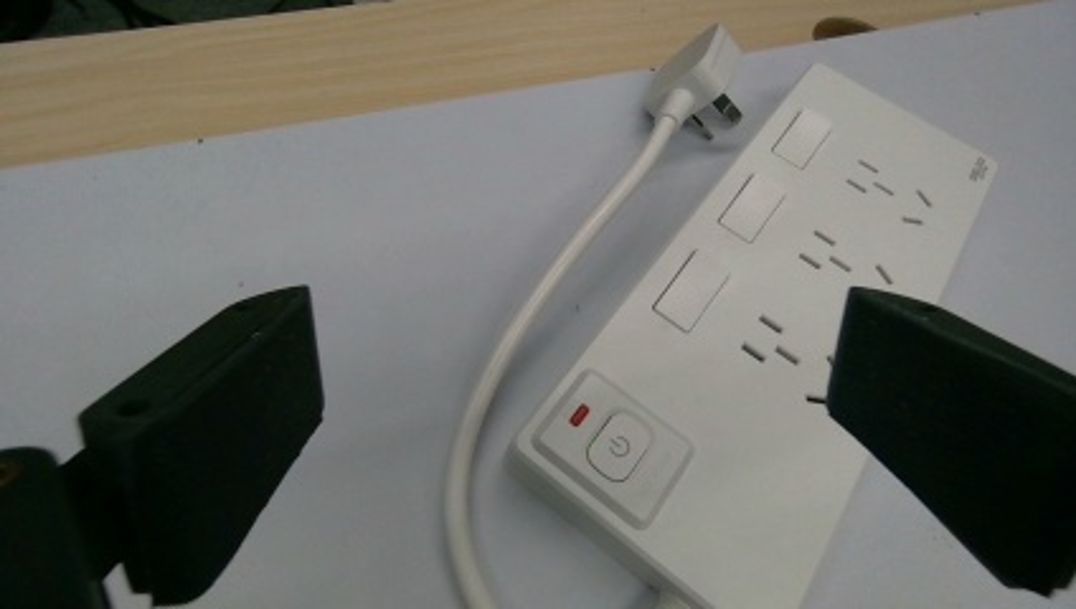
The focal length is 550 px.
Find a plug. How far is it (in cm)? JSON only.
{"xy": [694, 79], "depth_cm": 21.3}
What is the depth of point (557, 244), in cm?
20.9
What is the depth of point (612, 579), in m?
0.16
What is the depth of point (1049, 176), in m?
0.25
